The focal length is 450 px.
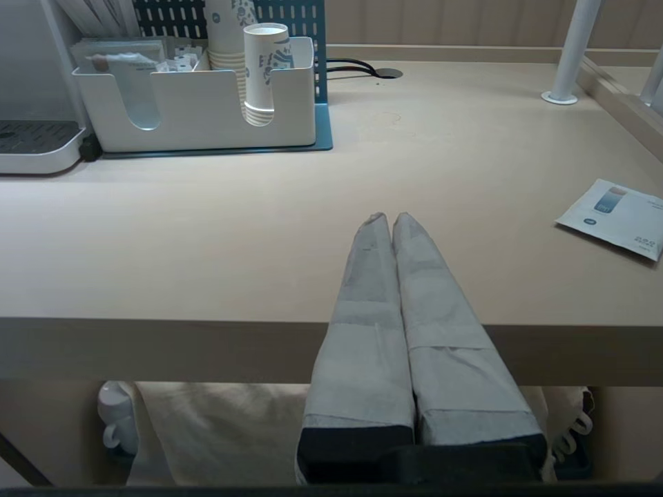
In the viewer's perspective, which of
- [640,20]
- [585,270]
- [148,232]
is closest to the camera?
[585,270]

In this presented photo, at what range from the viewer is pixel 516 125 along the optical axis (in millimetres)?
660

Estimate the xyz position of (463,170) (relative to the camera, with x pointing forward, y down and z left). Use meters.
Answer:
(0.559, -0.098, -0.167)

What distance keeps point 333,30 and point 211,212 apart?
0.564 m

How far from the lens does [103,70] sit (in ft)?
1.792

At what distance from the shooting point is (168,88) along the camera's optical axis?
54.8 centimetres

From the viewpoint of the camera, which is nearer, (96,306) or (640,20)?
(96,306)

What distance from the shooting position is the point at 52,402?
0.616 m

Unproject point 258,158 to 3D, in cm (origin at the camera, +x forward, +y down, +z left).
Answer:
(58.9, -11.7, 9.4)

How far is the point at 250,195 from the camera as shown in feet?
1.710

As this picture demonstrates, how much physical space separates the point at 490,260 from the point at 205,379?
0.972ft

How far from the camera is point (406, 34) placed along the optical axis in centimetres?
88.9

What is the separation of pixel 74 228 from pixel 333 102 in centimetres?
43.4

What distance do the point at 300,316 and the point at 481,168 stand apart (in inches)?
12.84

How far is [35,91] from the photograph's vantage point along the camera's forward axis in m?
0.597

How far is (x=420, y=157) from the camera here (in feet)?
1.926

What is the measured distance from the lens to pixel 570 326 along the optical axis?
363 mm

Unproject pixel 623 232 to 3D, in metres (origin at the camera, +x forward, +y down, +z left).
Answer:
(0.445, -0.017, -0.299)

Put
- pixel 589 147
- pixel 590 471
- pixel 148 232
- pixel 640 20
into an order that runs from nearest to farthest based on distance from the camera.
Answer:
1. pixel 148 232
2. pixel 589 147
3. pixel 590 471
4. pixel 640 20

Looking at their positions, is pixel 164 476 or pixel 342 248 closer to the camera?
pixel 342 248

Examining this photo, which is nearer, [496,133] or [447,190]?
[447,190]

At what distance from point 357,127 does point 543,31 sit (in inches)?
19.92

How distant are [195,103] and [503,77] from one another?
573 millimetres
